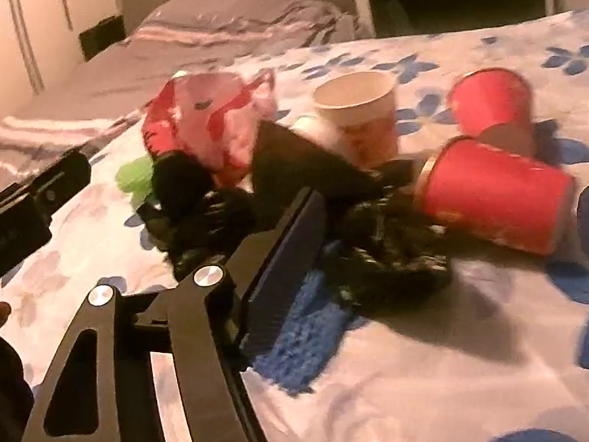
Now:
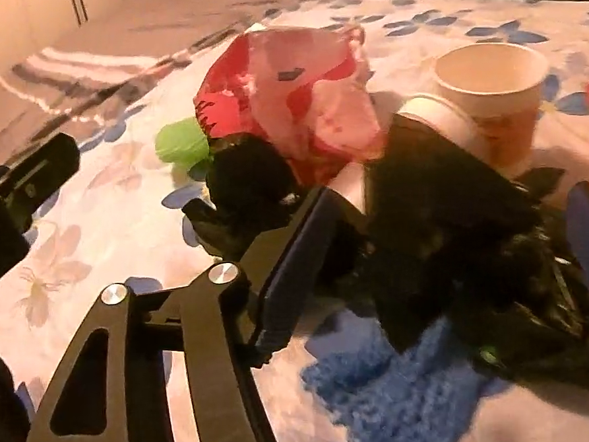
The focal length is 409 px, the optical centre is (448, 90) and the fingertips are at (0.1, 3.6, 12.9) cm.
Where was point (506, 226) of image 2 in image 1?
[351, 198]
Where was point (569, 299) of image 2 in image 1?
[398, 246]
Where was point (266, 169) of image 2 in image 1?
[194, 174]
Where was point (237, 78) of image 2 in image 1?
[168, 111]
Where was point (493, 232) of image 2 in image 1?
[341, 202]
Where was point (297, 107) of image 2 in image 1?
[215, 131]
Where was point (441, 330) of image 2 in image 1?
[318, 281]
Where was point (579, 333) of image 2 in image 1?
[404, 270]
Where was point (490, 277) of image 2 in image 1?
[347, 239]
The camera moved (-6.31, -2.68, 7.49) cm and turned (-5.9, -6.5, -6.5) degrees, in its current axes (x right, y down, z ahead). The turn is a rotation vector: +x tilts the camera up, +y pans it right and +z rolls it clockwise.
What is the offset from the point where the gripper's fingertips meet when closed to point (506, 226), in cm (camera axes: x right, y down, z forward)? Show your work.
Match in image 1: (351, 198)
Lens distortion: too large to triangulate
Depth: about 17.3 cm
Right of the camera: about 2.6 cm
Down from the camera: about 6.0 cm
Offset = (right, down, depth) - fingertips = (2.6, 6.0, 17.3) - (0.1, 3.6, 12.9) = (2.5, 2.4, 4.4) cm
If I closed now, would that point be between the fingertips? no
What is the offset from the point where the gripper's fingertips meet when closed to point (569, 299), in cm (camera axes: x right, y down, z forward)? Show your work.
Match in image 1: (398, 246)
Lens distortion: too large to triangulate
Depth: about 14.8 cm
Right of the camera: about 5.0 cm
Down from the camera: about 8.7 cm
Offset = (right, down, depth) - fingertips = (5.0, 8.7, 14.8) - (0.1, 3.6, 12.9) = (4.9, 5.1, 1.9) cm
If I closed now, would that point be between the fingertips? no
